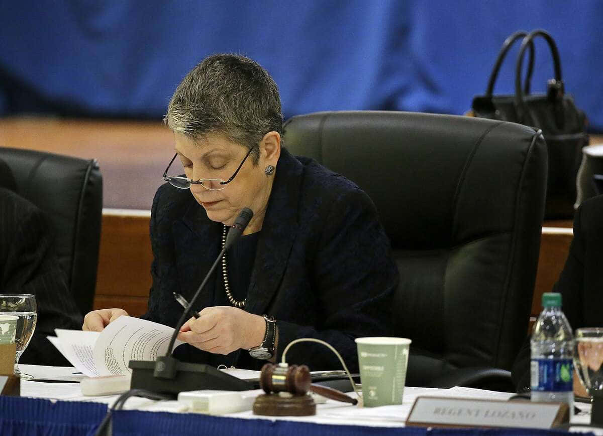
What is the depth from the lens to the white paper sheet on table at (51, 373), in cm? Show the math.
Edge pixels: (18, 372), (85, 376)
Actual size across the view ≈ 11.6 cm
Apparent size = √((85 - 18)² + (376 - 372)²) = 67 px
Focal length ≈ 4200 px
Depth = focal length · actual size / apparent size = 4200 · 11.6 / 67 = 727.2 cm
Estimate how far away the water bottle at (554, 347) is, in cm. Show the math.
Edge pixels: (551, 292), (551, 402)
Actual size across the view ≈ 17.7 cm
Apparent size = 402 - 292 = 110 px
Depth = focal length · actual size / apparent size = 4200 · 17.7 / 110 = 675.8 cm
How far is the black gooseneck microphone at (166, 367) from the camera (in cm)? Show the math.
Edge pixels: (246, 208), (247, 390)
Actual size across the view ≈ 29.9 cm
Apparent size = √((247 - 246)² + (390 - 208)²) = 182 px
Depth = focal length · actual size / apparent size = 4200 · 29.9 / 182 = 690.0 cm
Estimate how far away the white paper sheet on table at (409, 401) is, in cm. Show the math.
Edge pixels: (337, 419), (500, 392)
Actual size across the view ≈ 27.0 cm
Apparent size = √((500 - 337)² + (419 - 392)²) = 165 px
Depth = focal length · actual size / apparent size = 4200 · 27.0 / 165 = 687.3 cm
